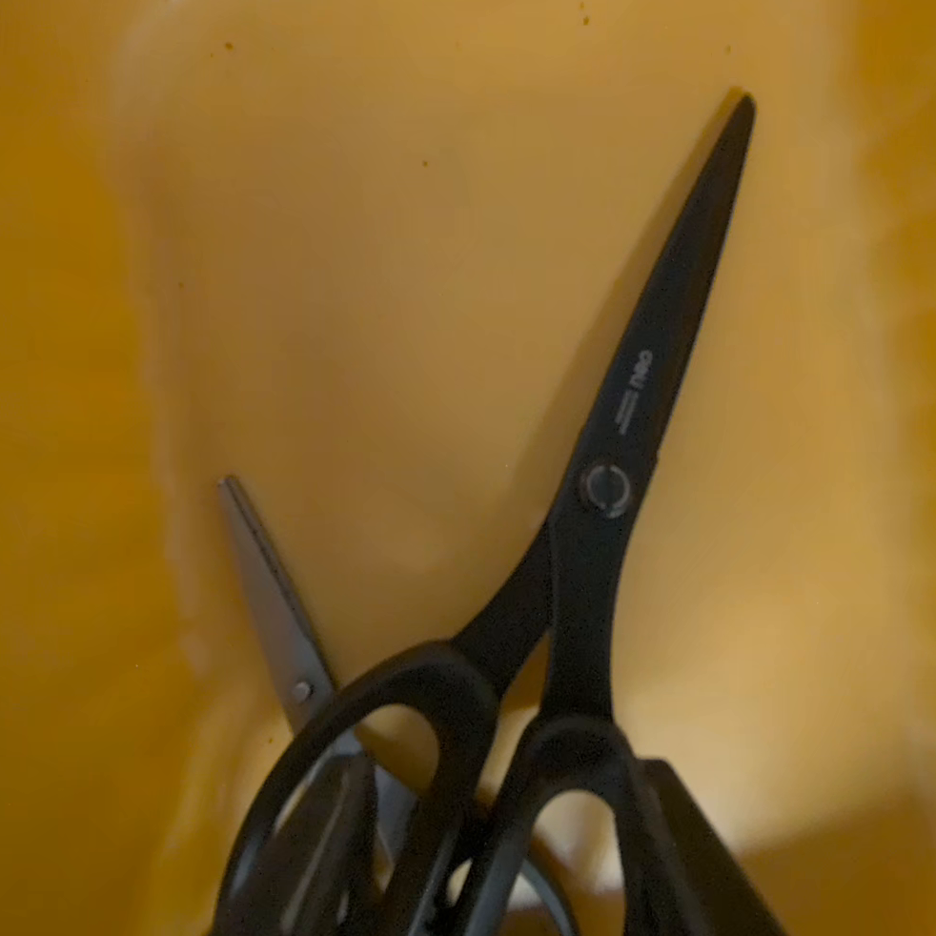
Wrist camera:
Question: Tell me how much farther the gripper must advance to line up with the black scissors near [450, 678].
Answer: 1.4cm

